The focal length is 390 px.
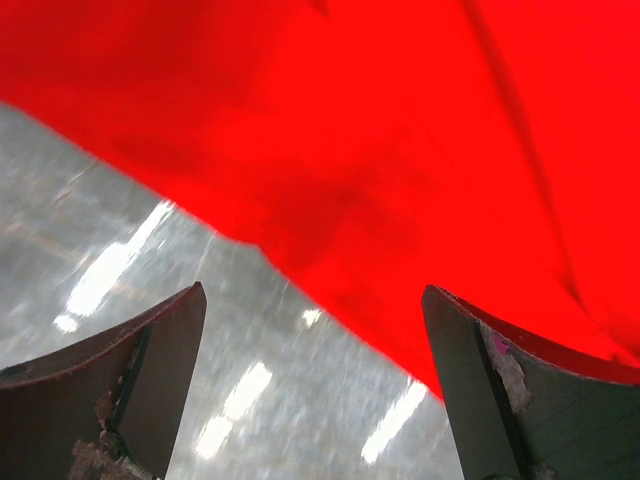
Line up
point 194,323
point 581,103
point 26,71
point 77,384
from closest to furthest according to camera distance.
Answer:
point 77,384 → point 194,323 → point 26,71 → point 581,103

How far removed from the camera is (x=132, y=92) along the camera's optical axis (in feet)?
0.625

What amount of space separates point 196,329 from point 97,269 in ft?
0.305

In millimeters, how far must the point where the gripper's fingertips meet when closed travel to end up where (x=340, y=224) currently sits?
70

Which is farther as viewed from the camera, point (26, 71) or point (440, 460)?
point (440, 460)

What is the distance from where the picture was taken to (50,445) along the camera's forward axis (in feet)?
0.211

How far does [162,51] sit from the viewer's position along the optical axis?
191 mm

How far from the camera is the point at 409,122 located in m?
0.210

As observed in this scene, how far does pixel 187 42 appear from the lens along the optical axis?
192mm

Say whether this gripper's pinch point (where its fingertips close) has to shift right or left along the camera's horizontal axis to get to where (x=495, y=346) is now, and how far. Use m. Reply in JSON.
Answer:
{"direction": "right", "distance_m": 0.043}

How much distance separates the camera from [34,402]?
0.198 ft

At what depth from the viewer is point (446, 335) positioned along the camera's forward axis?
0.411 feet

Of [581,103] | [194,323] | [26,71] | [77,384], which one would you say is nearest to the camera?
[77,384]

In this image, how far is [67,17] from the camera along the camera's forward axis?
7.19 inches

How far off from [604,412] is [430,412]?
195mm

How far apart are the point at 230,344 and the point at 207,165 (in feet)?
0.315

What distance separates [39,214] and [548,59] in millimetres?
282

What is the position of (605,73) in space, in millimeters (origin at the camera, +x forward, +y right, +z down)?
(222, 165, -96)

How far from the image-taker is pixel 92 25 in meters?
0.185

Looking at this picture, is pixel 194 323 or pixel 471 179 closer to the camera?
pixel 194 323

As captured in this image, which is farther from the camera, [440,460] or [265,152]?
[440,460]

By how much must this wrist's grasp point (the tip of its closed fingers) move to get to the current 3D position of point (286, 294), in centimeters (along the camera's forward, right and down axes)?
(6.4, -1.5, 0.8)

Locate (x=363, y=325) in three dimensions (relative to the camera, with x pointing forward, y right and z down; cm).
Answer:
(21.9, 2.5, 4.7)

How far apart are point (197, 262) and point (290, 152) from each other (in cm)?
7.5

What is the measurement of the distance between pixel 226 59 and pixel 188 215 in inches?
3.19

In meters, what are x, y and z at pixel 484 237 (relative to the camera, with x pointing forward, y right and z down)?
(0.222, 0.095, -0.002)

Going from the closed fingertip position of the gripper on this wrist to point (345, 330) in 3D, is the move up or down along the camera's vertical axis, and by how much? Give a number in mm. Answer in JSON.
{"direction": "down", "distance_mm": 30}
